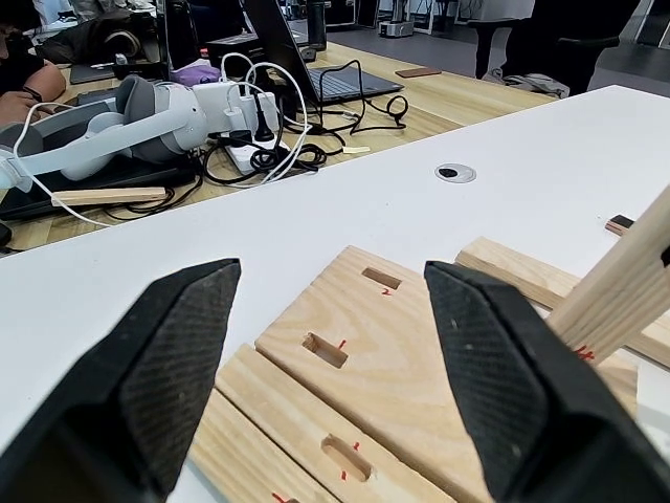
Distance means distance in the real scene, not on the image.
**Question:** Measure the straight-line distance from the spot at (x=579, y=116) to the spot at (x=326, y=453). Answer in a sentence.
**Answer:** The distance separating the spot at (x=579, y=116) and the spot at (x=326, y=453) is roughly 77.1 centimeters.

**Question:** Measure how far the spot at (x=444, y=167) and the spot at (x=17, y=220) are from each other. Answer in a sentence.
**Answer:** The vector from the spot at (x=444, y=167) to the spot at (x=17, y=220) has a length of 61.1 centimeters.

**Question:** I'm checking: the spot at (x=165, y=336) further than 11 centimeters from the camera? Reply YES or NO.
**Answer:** NO

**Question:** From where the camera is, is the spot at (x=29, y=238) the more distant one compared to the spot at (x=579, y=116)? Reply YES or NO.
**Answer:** NO

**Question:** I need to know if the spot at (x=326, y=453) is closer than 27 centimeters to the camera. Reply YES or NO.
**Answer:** YES

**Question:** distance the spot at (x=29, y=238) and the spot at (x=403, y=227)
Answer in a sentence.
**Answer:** The estimated distance from the spot at (x=403, y=227) to the spot at (x=29, y=238) is 46.8 centimeters.

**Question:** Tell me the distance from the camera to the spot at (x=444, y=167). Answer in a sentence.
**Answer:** The spot at (x=444, y=167) has a depth from the camera of 48.8 centimeters.

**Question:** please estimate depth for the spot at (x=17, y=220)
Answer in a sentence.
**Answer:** The spot at (x=17, y=220) lies at roughly 42.9 centimeters from the camera.

